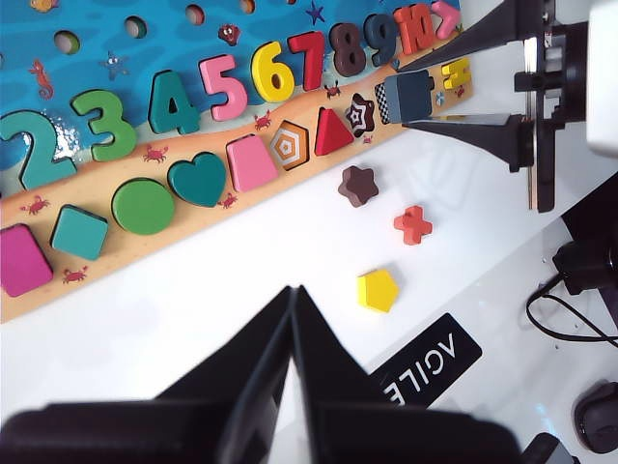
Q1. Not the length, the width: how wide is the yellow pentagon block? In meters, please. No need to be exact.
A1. Around 0.03 metres.

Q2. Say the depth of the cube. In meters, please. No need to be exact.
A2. Around 0.29 metres.

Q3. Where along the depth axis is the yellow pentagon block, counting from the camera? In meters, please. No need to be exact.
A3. Around 0.33 metres.

